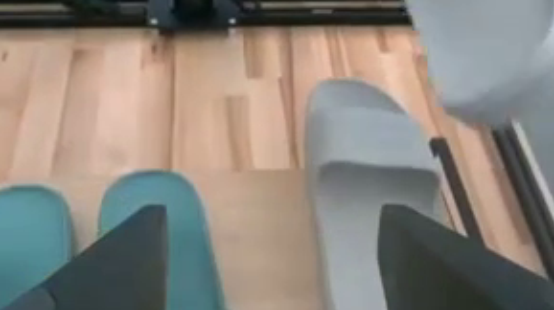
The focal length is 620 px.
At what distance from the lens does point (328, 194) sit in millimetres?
459

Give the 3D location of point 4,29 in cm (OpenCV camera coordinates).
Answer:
(-38.1, -17.5, 83.0)

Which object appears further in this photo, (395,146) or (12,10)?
(12,10)

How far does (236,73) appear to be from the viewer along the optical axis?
0.813 m

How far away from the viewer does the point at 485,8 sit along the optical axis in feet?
1.243

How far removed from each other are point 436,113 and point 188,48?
0.334 meters

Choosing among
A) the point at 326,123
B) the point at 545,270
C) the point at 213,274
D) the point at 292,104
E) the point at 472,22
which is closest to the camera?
the point at 472,22

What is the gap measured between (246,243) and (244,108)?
1.020ft

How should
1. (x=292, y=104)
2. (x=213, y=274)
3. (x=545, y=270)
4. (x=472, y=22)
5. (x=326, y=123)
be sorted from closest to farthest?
(x=472, y=22), (x=213, y=274), (x=326, y=123), (x=545, y=270), (x=292, y=104)

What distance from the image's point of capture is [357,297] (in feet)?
1.459

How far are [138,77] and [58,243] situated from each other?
38.4 cm

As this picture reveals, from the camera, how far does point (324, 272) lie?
45.3 cm

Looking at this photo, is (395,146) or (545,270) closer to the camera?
(395,146)

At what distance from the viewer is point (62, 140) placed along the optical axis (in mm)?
719

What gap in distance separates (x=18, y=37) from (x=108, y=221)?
480mm

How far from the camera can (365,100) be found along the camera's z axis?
55.5 centimetres

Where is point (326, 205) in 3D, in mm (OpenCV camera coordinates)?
(35, 36, 457)

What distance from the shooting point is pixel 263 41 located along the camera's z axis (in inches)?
33.62

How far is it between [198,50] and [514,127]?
1.348 feet

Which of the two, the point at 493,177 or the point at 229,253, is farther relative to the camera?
the point at 493,177

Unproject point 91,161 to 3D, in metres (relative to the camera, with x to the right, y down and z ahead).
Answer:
(-0.216, 0.008, 0.706)

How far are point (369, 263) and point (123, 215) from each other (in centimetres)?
18.3

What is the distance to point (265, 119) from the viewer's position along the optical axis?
0.768 meters
